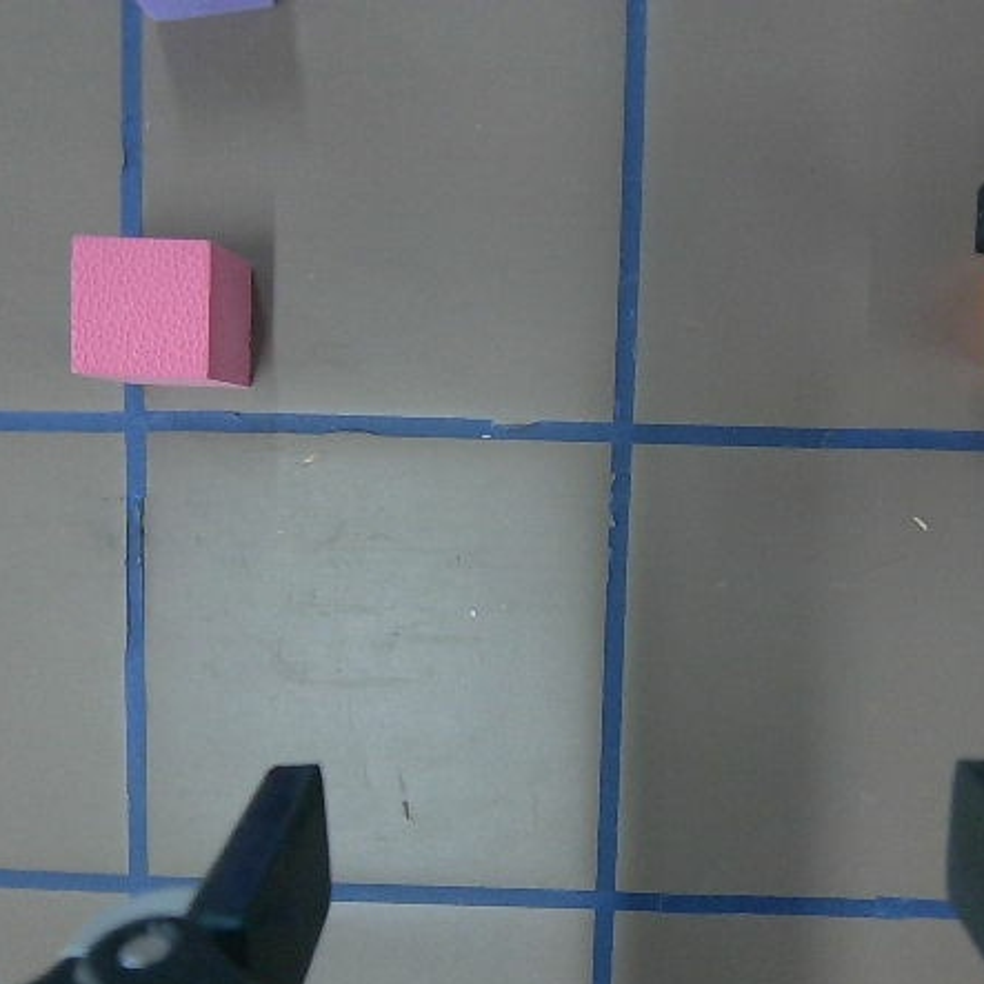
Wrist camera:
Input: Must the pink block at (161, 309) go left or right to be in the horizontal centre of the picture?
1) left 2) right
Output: 2) right
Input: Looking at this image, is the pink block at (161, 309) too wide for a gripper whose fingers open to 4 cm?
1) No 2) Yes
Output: 2) Yes
